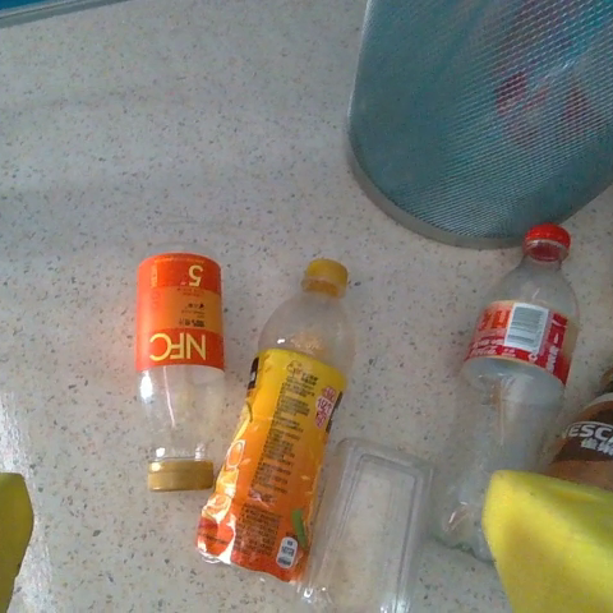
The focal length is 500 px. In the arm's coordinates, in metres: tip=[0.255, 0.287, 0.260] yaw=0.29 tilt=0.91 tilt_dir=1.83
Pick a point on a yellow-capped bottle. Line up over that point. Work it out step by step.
Yellow-capped bottle: pixel (285, 441)
Spot straight below the gripper: (241, 531)
Offset right in the image: about 0.025 m
Offset up in the image: about 0.048 m
Image right, in the arm's axes = (cos(yaw), sin(yaw)) = (cos(0.29), sin(0.29)) = (0.958, 0.286)
Image up, in the arm's axes = (-sin(yaw), cos(yaw)) = (-0.286, 0.958)
Move = offset right * image right + offset up * image up = 0.025 * (0.958, 0.286) + 0.048 * (-0.286, 0.958) = (0.010, 0.053) m
Target = tip + move = (0.255, 0.287) + (0.010, 0.053) = (0.265, 0.340) m
Distance to move = sqrt(0.010^2 + 0.053^2) = 0.054 m
Lined up to begin with (within 0.02 m)? 0.054 >= 0.02, so no
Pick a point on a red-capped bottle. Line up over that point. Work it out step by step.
Red-capped bottle: pixel (515, 364)
Spot straight below the gripper: (241, 531)
Offset right in the image: about 0.167 m
Offset up in the image: about 0.092 m
Image right, in the arm's axes = (cos(yaw), sin(yaw)) = (cos(0.29), sin(0.29)) = (0.958, 0.286)
Image up, in the arm's axes = (-sin(yaw), cos(yaw)) = (-0.286, 0.958)
Move = offset right * image right + offset up * image up = 0.167 * (0.958, 0.286) + 0.092 * (-0.286, 0.958) = (0.134, 0.136) m
Target = tip + move = (0.255, 0.287) + (0.134, 0.136) = (0.389, 0.423) m
Distance to move = sqrt(0.134^2 + 0.136^2) = 0.191 m
Lined up to begin with (within 0.02 m)? 0.191 >= 0.02, so no
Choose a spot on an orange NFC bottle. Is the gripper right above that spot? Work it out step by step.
Orange NFC bottle: pixel (180, 364)
Spot straight below the gripper: (241, 531)
Offset right in the image: about -0.037 m
Offset up in the image: about 0.093 m
Image right, in the arm's axes = (cos(yaw), sin(yaw)) = (cos(0.29), sin(0.29)) = (0.958, 0.286)
Image up, in the arm's axes = (-sin(yaw), cos(yaw)) = (-0.286, 0.958)
Move = offset right * image right + offset up * image up = -0.037 * (0.958, 0.286) + 0.093 * (-0.286, 0.958) = (-0.062, 0.079) m
Target = tip + move = (0.255, 0.287) + (-0.062, 0.079) = (0.193, 0.366) m
Distance to move = sqrt((-0.062)^2 + 0.079^2) = 0.100 m
Lined up (within 0.02 m)? 0.100 >= 0.02, so no
